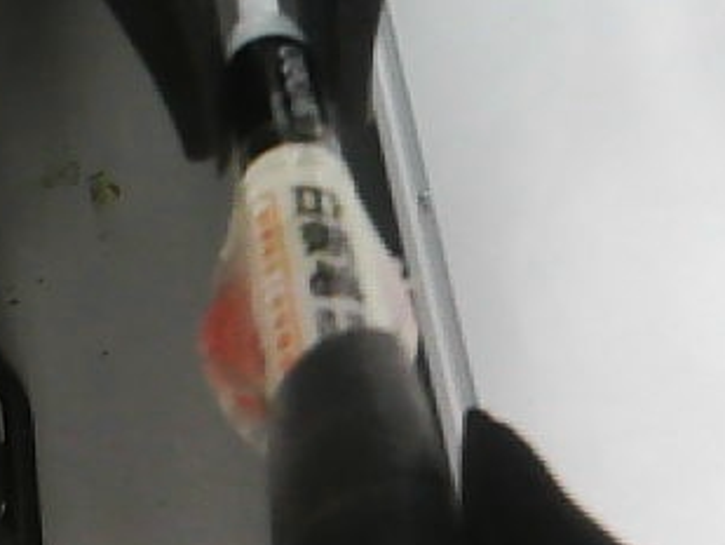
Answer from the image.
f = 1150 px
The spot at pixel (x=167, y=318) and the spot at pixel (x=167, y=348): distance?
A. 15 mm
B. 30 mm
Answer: B.
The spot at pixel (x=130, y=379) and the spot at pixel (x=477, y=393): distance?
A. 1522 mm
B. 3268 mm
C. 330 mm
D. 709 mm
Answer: D.
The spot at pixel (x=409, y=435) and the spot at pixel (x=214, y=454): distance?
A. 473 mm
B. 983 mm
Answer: B.
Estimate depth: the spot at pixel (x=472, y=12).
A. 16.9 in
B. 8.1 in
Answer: A.
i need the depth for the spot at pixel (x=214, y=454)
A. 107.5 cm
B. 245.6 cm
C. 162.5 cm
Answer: A.
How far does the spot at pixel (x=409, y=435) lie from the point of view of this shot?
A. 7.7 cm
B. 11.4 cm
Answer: B.
